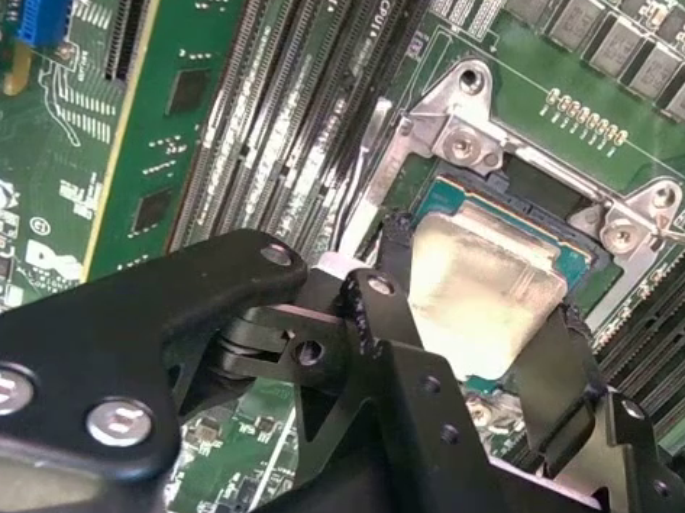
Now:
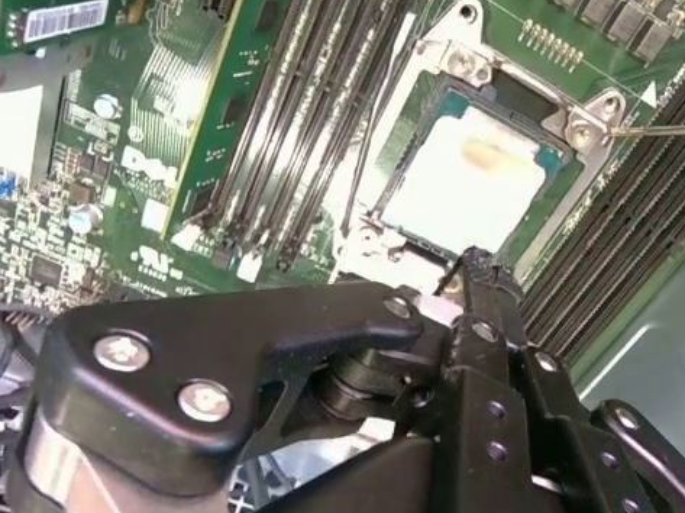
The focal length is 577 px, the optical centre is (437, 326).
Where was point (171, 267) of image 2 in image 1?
hidden
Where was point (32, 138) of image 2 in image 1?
out of view
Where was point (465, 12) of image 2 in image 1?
[468, 79]
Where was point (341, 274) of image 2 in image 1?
hidden
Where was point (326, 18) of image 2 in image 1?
[278, 85]
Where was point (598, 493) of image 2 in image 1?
on the gripper
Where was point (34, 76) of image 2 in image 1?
out of view
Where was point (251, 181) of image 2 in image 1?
hidden
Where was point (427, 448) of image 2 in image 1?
on the gripper
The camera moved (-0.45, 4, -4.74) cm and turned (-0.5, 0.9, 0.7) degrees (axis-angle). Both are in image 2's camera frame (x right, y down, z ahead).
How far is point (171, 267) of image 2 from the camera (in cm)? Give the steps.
Match in image 1: hidden, so can't triangulate
Estimated depth: about 22.8 cm
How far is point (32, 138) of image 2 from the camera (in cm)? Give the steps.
Match in image 1: out of view, so can't triangulate
Estimated depth: about 19.1 cm
